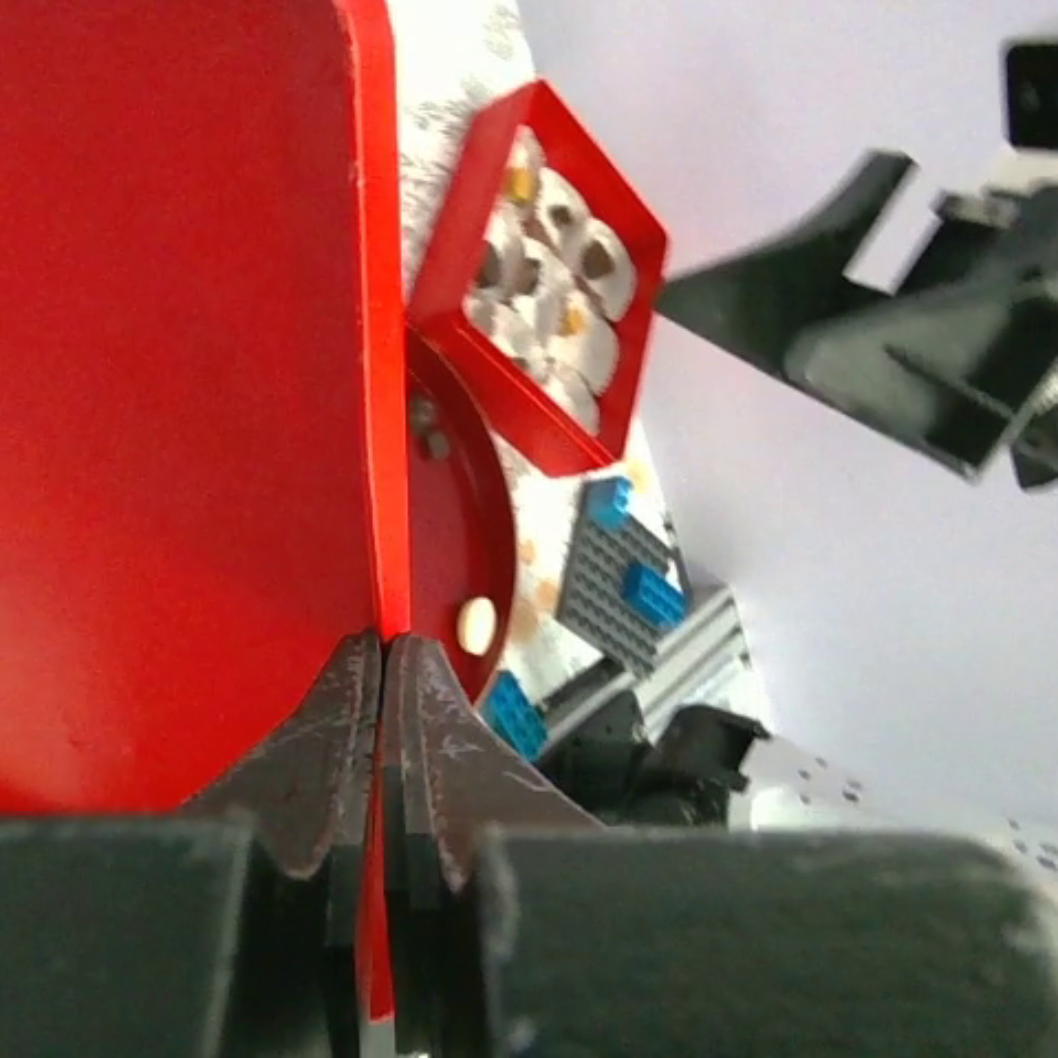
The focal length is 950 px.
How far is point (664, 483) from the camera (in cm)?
96.9
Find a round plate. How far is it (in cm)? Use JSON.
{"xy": [461, 523], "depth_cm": 69.1}
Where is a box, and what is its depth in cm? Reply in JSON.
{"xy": [527, 417], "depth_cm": 70.8}
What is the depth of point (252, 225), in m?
0.114
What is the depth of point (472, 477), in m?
0.700
